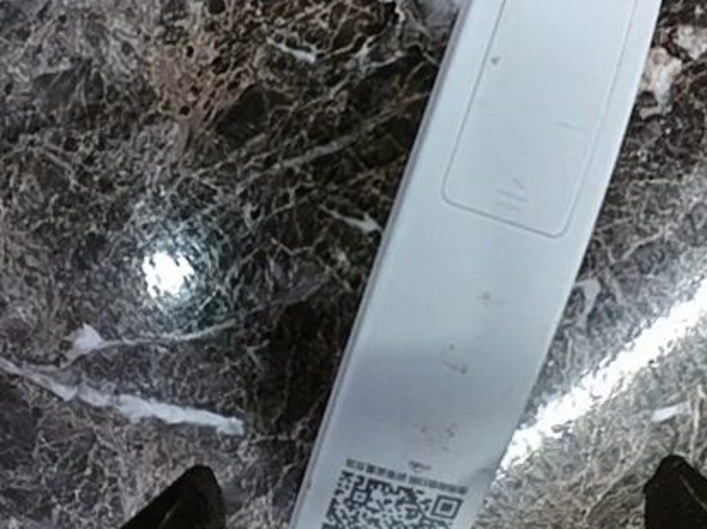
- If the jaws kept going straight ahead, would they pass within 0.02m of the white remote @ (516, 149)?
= Nope.
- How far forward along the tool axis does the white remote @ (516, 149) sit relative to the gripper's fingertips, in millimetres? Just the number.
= 33
